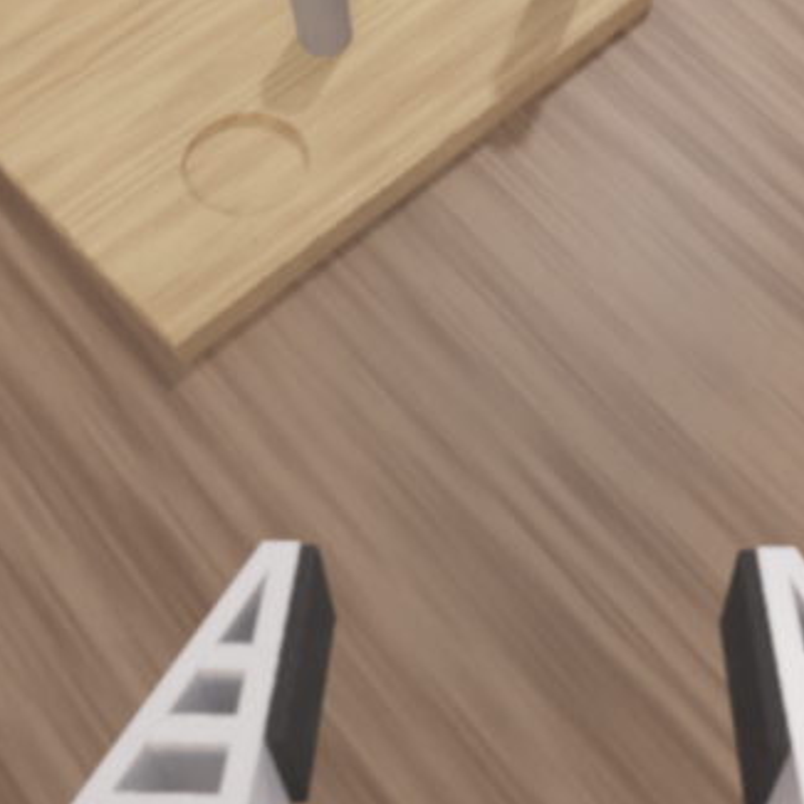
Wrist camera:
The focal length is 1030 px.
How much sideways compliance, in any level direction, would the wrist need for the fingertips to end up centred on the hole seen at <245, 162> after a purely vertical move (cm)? 14.2 centimeters
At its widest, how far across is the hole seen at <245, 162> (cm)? 3.1 centimeters
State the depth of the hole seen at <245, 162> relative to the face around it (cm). 0.3 centimeters
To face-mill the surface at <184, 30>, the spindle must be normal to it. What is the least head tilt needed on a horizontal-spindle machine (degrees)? 90°
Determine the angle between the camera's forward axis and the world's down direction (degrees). 24°
